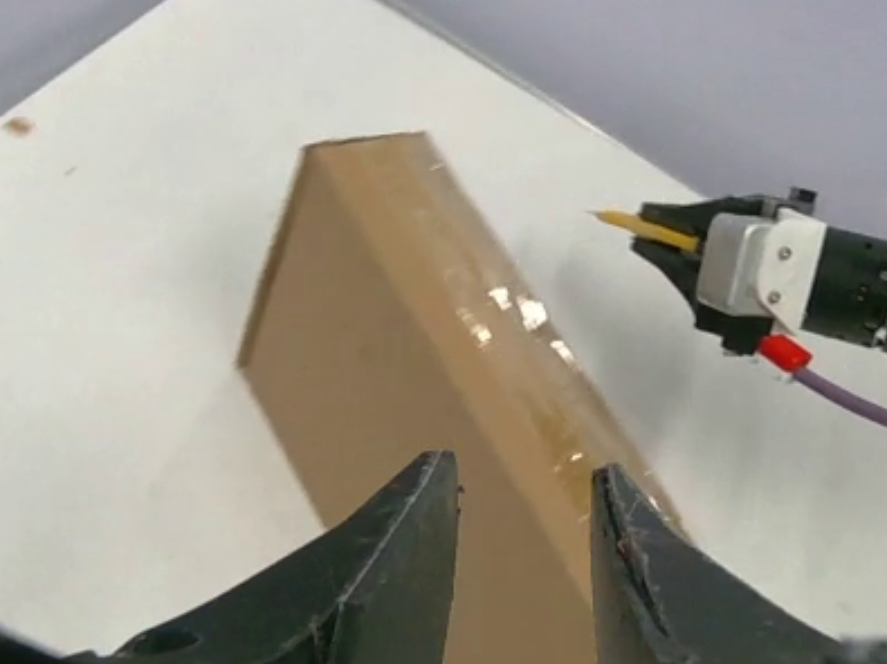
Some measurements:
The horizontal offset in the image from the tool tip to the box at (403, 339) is 0.059 m to the left.
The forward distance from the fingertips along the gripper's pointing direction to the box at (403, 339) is 0.166 m.
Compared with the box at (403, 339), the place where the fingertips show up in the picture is lower.
